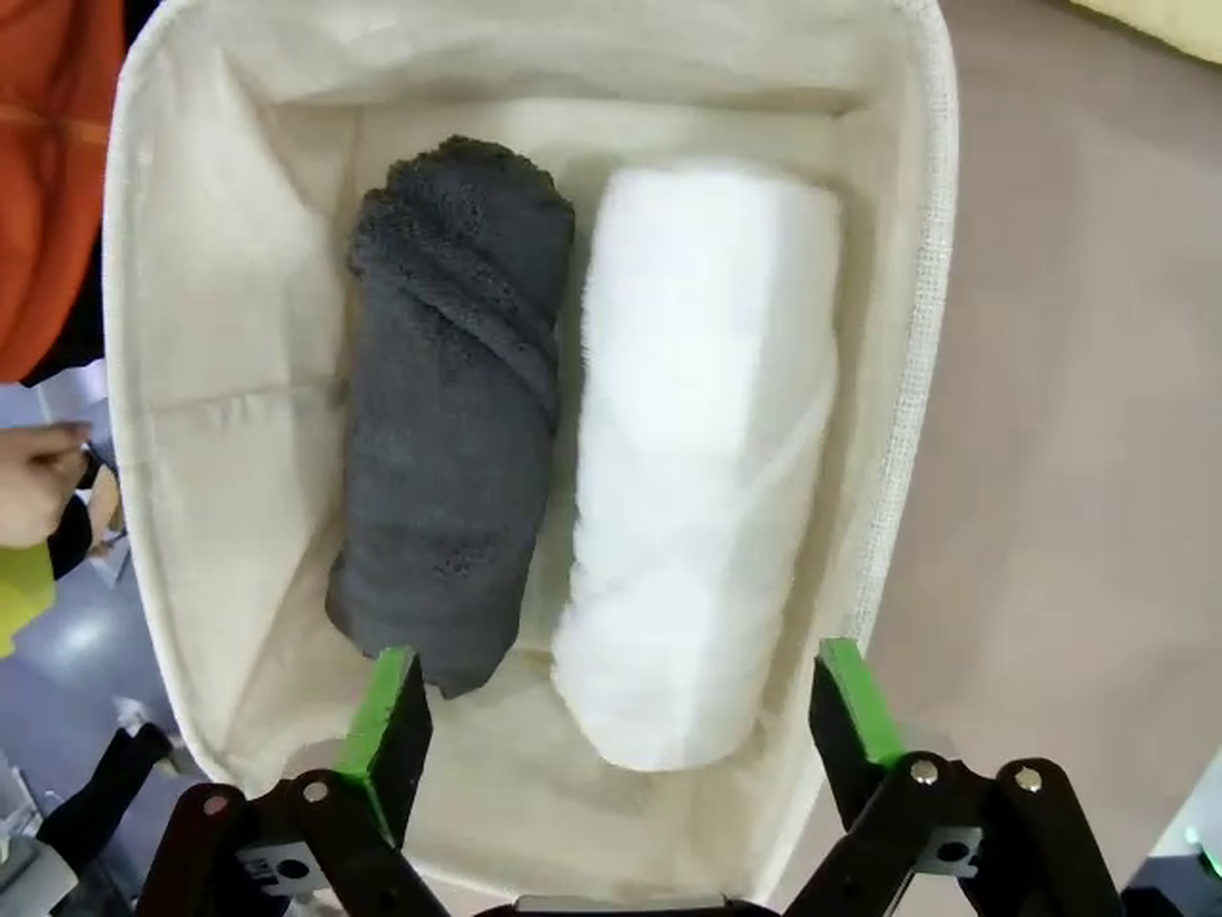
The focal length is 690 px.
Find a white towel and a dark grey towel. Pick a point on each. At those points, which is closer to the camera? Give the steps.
White towel: at (711, 287), depth ≈ 17.9 cm
Dark grey towel: at (464, 239), depth ≈ 20.4 cm
Depths: 17.9 < 20.4
Answer: white towel
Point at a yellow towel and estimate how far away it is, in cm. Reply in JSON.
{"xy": [27, 583], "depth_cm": 96.4}
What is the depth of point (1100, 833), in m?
0.308
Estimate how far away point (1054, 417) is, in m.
0.251
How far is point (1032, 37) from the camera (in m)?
0.205
